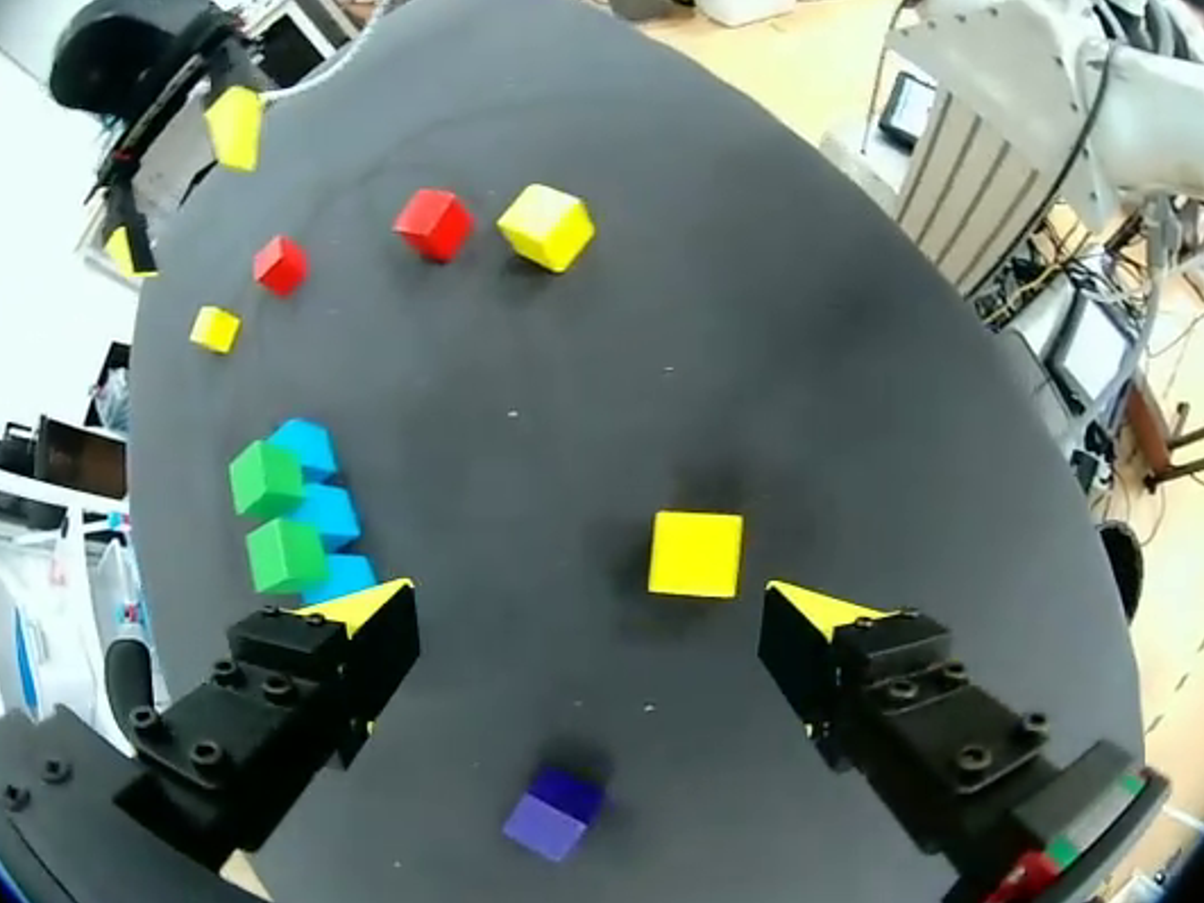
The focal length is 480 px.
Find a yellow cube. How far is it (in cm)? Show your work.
Pixel: (694, 554)
Edge pixels: (651, 551), (740, 557)
Apparent size = √((740 − 651)² + (557 − 551)²) = 89 px
True size ≈ 3.2 cm
Depth = focal length × true size / apparent size = 480 × 3.2 / 89 = 17.3 cm
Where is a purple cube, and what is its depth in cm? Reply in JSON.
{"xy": [554, 815], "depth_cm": 14.7}
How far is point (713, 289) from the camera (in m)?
0.220
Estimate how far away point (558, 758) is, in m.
0.181
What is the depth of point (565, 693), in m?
0.189
